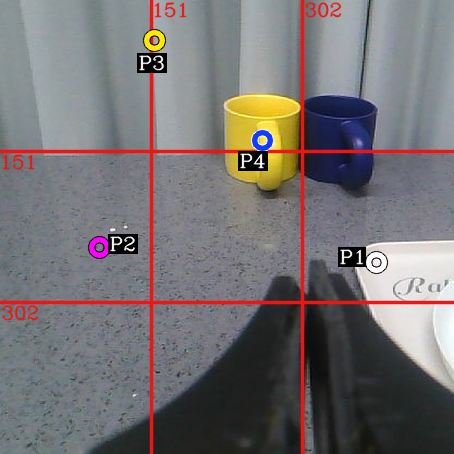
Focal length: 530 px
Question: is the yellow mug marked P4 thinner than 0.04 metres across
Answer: no

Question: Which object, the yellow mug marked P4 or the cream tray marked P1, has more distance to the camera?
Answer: The yellow mug lies farther out.

